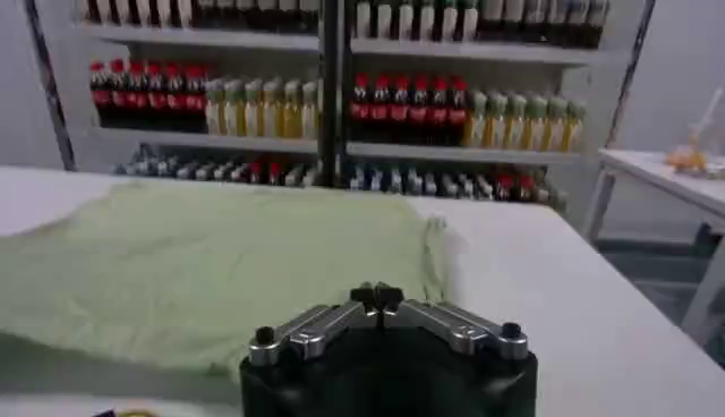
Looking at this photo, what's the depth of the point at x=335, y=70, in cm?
123.4
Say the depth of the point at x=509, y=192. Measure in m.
1.441
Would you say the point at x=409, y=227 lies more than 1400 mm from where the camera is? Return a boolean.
false
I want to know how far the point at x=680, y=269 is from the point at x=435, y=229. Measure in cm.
232.7
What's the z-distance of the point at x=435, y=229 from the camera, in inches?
21.9
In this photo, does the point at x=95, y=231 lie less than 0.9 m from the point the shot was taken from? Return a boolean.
true
